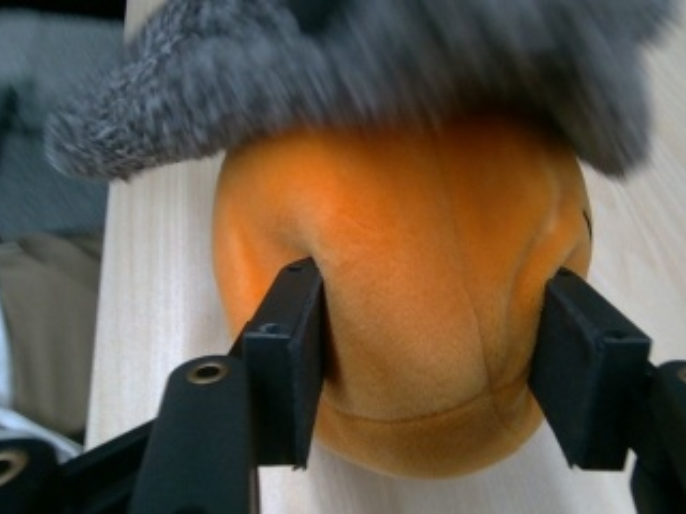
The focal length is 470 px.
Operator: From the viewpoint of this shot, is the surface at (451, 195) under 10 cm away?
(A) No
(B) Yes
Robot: (B)
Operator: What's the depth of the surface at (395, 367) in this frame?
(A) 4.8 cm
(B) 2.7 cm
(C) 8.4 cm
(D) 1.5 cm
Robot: (C)
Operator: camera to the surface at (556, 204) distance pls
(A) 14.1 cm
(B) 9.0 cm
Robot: (B)
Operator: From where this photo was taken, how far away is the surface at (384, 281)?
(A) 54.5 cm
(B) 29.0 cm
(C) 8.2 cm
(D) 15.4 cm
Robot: (C)
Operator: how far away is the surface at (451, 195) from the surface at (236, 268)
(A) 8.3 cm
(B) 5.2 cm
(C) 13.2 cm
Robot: (B)
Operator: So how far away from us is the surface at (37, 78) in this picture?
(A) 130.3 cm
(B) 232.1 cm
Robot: (A)
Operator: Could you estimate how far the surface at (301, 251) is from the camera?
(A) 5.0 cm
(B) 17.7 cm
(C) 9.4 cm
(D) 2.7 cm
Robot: (C)
